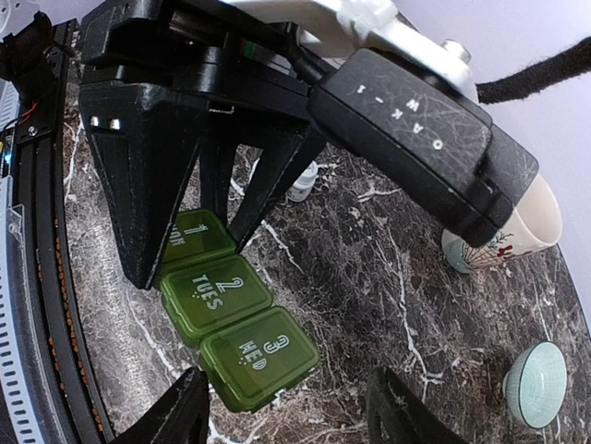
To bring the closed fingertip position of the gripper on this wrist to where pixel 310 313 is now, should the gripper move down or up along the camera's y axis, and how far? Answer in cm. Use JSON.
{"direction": "down", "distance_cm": 4.1}

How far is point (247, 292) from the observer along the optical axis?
0.121 meters

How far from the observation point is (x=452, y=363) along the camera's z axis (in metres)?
0.318

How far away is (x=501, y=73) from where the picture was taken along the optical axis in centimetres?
46.4

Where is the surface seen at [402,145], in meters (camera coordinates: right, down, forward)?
(0.023, -0.015, 0.058)

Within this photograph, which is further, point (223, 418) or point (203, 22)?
point (223, 418)

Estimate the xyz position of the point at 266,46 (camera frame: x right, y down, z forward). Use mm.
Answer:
(-7, -56, 90)

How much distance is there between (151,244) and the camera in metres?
0.101

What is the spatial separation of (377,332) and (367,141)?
0.988 feet

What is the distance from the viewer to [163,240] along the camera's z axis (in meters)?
0.103

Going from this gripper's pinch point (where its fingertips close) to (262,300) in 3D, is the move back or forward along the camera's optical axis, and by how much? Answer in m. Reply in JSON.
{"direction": "forward", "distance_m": 0.028}

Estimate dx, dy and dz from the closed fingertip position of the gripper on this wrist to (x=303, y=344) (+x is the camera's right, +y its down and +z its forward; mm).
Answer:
(6, -7, 19)

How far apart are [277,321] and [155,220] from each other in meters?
0.057

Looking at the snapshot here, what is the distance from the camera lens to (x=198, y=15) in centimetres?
7.1

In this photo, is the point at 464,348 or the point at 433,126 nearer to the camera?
the point at 433,126

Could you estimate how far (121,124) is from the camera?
80 millimetres

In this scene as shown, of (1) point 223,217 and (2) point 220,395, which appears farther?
(1) point 223,217

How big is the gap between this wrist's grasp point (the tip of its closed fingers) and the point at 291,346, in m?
0.018

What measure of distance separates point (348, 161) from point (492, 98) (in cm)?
33.2

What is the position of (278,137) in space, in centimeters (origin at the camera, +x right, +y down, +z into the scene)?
(-0.4, -3.5, 12.8)

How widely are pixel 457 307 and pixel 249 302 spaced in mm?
330

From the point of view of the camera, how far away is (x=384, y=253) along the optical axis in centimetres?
35.7

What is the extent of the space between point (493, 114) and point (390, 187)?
34.5 cm

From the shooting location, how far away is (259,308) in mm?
118

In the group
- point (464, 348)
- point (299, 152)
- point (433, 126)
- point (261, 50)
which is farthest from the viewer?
point (464, 348)

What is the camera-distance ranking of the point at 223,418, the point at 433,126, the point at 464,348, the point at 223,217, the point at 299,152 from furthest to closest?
the point at 464,348
the point at 223,418
the point at 223,217
the point at 299,152
the point at 433,126

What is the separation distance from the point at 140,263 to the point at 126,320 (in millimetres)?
222
